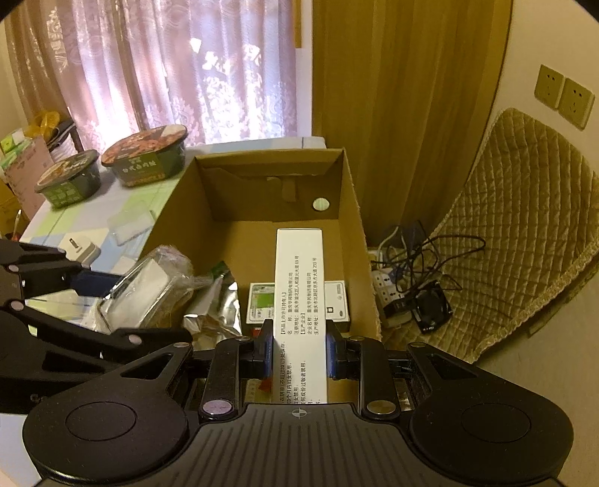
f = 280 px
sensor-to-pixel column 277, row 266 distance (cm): 13.3
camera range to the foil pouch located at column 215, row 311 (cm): 28.2
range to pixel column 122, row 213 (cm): 48.2
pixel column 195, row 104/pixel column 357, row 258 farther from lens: pixel column 195, row 104
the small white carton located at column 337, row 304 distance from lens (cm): 31.0
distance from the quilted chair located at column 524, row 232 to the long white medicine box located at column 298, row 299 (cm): 57.5
